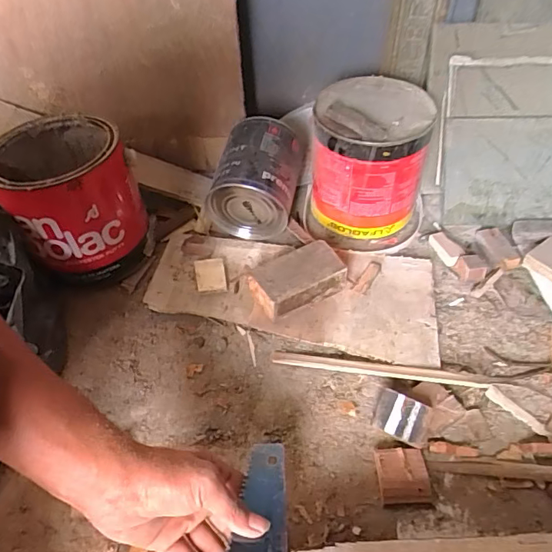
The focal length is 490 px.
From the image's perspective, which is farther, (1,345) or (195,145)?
(195,145)

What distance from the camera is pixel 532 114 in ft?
2.160

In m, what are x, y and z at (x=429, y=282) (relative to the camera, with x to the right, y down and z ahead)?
(0.190, 0.008, 0.603)

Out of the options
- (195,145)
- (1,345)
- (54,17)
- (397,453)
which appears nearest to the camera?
(1,345)

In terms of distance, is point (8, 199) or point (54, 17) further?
point (54, 17)

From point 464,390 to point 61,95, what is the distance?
634 mm

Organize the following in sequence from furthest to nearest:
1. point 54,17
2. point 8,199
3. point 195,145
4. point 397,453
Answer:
point 195,145
point 54,17
point 8,199
point 397,453

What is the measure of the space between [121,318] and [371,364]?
299 mm

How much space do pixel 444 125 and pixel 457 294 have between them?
231mm

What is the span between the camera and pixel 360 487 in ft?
1.453

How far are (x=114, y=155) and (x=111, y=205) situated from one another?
57 millimetres

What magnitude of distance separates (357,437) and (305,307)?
0.162m

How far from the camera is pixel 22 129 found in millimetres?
583

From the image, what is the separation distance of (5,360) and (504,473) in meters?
0.426

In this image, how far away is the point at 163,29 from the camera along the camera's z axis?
2.036 feet

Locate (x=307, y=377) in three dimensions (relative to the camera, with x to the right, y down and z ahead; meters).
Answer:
(0.035, 0.109, 0.525)

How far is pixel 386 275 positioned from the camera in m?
0.614

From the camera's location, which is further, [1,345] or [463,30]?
[463,30]

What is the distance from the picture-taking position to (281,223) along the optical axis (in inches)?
25.54

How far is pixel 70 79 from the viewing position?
0.657m

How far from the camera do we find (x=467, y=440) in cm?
47.4

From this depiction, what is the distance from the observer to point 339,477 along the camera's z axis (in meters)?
0.451

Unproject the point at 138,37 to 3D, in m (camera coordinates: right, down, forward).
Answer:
(-0.177, -0.308, 0.626)
